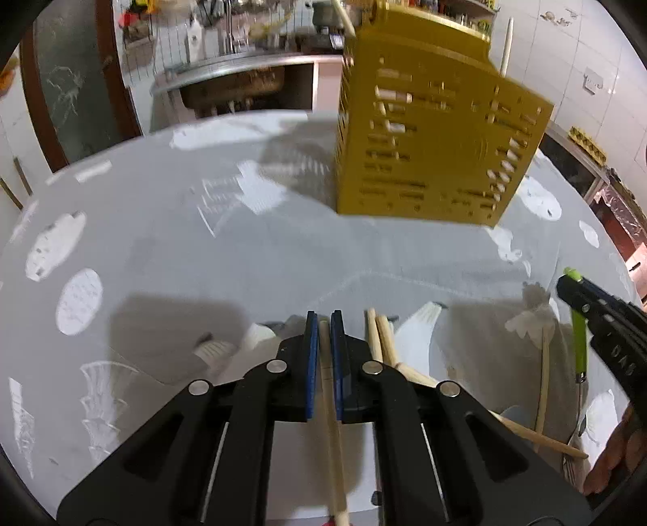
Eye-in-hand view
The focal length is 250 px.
The point at column 328, row 249 lies at roughly 16.3 cm from the camera.
The z-distance from the camera to the grey patterned tablecloth seen at column 202, row 251 is 15.6 cm.
Of the wooden chopstick seen at column 333, row 425 and the yellow slotted utensil holder seen at column 433, row 150, the more distant from the viewpoint is the yellow slotted utensil holder.
Going straight from the point at column 370, row 158 to the wooden chopstick seen at column 333, row 425 covers 15.2 cm.
Of the two, the point at column 297, row 411 and the point at column 383, row 302, the one nearest the camera is the point at column 297, row 411.
